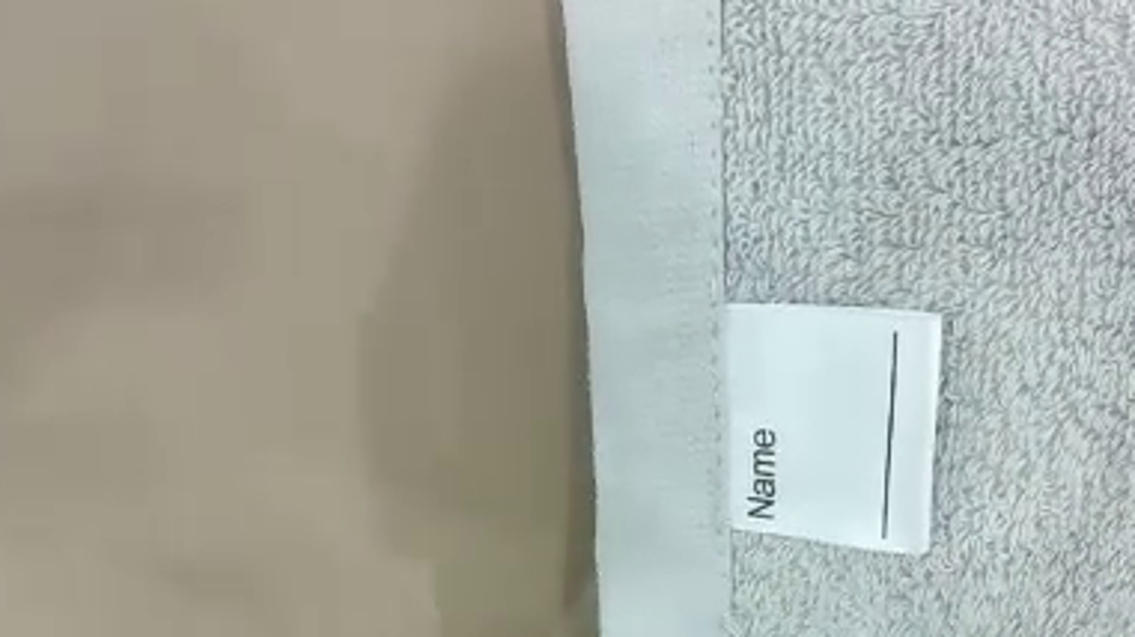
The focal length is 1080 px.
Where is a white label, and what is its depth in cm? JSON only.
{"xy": [826, 430], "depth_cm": 13.8}
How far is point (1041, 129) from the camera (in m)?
0.123
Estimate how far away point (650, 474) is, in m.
0.142
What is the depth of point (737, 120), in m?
0.125
